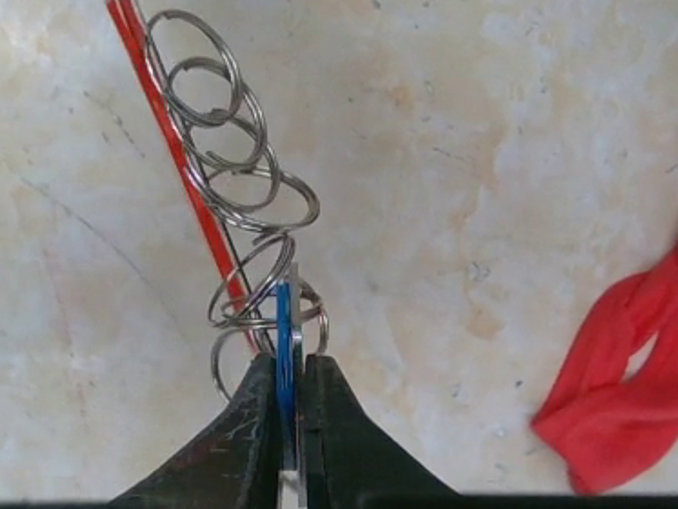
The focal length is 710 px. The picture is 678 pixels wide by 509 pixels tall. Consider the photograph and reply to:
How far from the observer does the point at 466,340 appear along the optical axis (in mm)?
337

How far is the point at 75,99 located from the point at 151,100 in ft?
0.093

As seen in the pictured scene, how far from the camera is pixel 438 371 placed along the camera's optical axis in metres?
0.335

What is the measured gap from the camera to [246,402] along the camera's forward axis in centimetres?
11.2

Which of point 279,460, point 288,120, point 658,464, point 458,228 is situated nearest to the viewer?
point 279,460

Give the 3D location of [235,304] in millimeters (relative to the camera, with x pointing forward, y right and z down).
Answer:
(296, -43, 21)

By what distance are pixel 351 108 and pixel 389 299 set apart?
3.37 inches

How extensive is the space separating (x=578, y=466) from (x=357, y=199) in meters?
0.170

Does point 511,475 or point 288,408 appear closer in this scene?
point 288,408

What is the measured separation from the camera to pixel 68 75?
0.265 m

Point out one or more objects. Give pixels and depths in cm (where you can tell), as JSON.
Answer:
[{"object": "keyring", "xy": [233, 149]}, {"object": "blue key", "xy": [280, 319]}, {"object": "red strip", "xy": [171, 131], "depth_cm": 28.0}]

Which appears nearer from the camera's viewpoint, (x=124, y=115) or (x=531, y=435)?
(x=124, y=115)

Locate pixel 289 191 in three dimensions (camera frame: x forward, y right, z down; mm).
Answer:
(299, -21, -26)

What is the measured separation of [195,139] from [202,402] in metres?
0.110

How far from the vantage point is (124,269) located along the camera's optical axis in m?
0.282

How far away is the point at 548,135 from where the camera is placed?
33.5cm

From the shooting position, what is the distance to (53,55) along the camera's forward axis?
0.861ft

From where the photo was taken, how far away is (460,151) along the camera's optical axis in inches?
12.67
